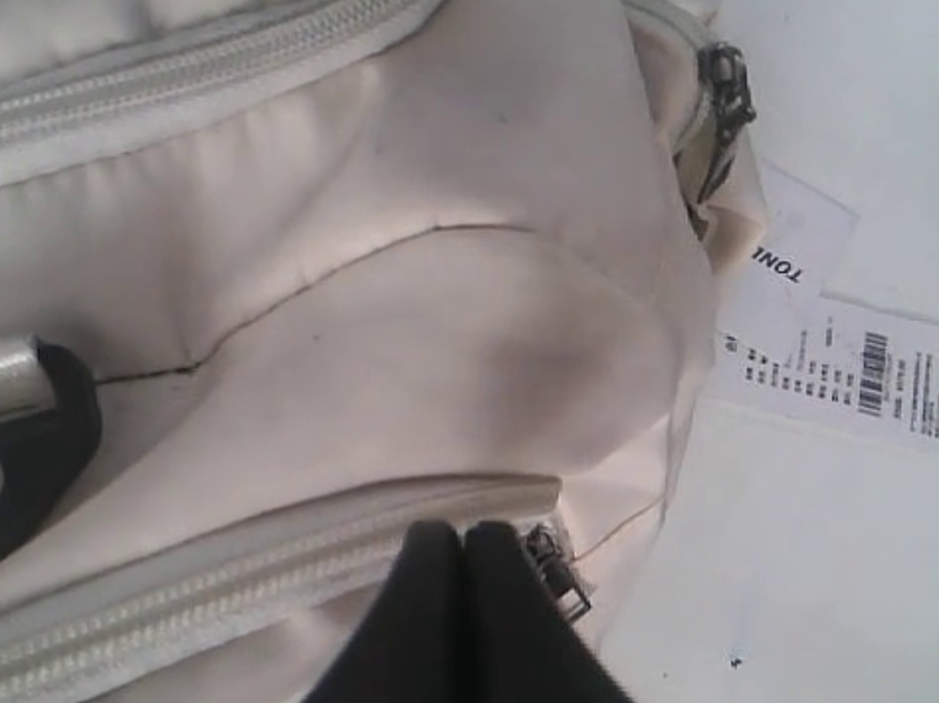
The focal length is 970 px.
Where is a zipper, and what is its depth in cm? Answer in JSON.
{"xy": [80, 644], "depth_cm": 12.2}
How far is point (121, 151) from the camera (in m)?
0.14
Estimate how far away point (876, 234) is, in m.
0.36
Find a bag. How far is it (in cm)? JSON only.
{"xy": [268, 224], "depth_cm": 14.7}
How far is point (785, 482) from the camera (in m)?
0.33
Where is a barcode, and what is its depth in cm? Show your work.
Pixel: (872, 389)
Edges: (870, 414), (877, 333)
Size in pixels = sqrt((877 - 870)^2 + (414 - 333)^2) = 81 px
True size ≈ 3.0 cm
Distance from the camera = focal length * true size / size in pixels = 970 * 3.0 / 81 = 35.9 cm
